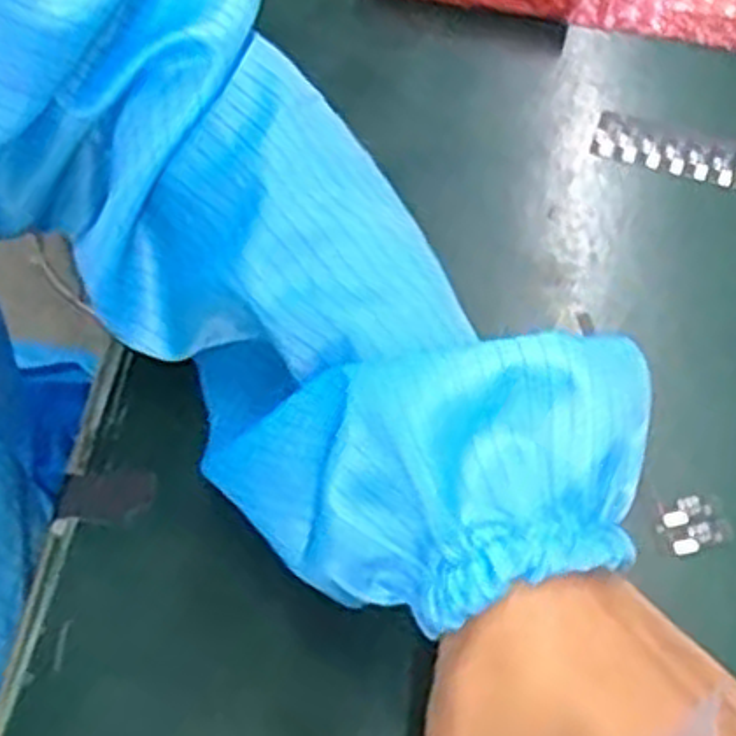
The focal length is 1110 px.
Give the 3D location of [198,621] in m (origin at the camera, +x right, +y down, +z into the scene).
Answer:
(-0.055, 0.083, 0.368)

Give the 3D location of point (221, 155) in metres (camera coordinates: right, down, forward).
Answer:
(-0.042, -0.061, 0.317)

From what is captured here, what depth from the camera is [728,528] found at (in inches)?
14.71

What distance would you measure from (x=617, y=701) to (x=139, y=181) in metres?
0.199

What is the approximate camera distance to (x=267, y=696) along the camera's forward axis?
35.4 centimetres

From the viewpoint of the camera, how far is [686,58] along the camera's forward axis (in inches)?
18.67

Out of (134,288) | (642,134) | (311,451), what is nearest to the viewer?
(311,451)

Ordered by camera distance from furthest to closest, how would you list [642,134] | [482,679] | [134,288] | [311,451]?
[642,134], [134,288], [311,451], [482,679]

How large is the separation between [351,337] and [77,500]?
0.144m

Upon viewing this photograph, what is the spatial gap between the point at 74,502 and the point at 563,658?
0.200m

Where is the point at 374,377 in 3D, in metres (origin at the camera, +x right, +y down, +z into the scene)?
(0.002, 0.002, 0.276)

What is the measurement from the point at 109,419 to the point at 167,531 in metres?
0.050

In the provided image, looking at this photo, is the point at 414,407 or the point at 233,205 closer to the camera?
the point at 414,407

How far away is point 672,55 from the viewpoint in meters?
0.475

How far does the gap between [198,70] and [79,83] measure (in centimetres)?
3.4

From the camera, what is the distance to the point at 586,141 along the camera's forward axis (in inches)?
17.98

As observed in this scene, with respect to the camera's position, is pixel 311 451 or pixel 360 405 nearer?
pixel 360 405

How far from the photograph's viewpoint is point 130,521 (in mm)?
384

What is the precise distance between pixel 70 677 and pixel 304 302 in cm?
15.4

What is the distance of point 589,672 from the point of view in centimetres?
25.3

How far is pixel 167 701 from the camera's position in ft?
1.176

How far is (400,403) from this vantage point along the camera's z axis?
0.891 feet

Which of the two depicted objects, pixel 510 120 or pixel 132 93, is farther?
pixel 510 120
